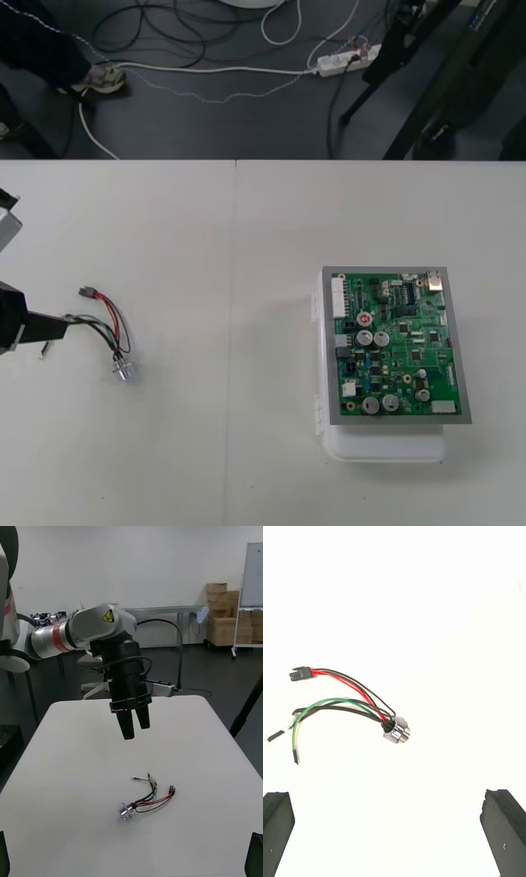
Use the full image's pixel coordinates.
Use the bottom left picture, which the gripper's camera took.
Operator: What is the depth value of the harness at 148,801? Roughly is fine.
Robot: 2 ft
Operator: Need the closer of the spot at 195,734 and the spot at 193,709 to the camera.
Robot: the spot at 195,734
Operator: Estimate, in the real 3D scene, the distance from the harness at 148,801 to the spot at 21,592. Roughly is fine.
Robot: 17 ft
